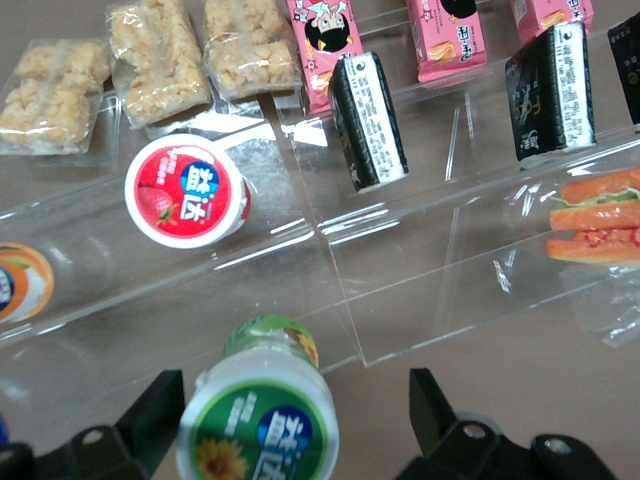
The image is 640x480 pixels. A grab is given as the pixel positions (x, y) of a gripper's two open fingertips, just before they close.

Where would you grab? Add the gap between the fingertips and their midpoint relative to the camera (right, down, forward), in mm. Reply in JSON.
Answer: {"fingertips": [[323, 142], [400, 121]], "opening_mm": 52, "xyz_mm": [24, -69, 246]}

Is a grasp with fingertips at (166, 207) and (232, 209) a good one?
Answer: No

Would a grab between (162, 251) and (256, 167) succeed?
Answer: Yes

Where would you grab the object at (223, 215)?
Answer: [[177, 262], [222, 130]]

